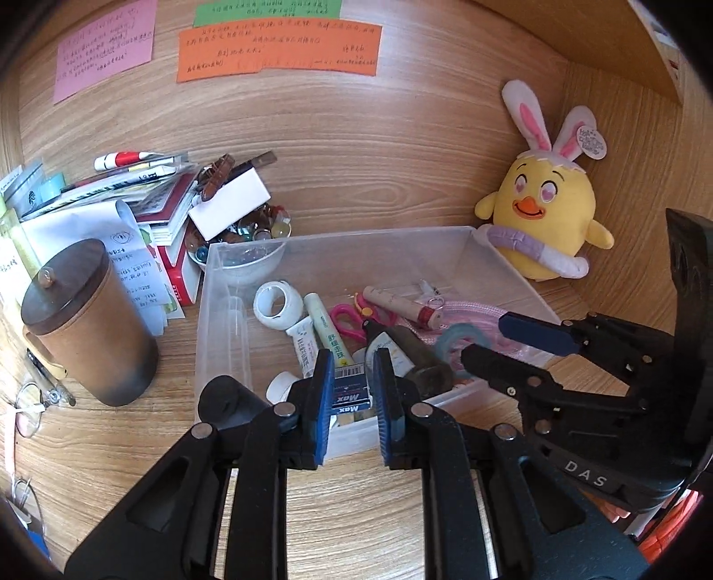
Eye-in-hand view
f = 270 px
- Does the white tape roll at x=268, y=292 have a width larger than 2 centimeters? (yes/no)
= Yes.
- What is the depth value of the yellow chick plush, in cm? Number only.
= 26.4
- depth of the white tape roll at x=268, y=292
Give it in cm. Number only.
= 22.5
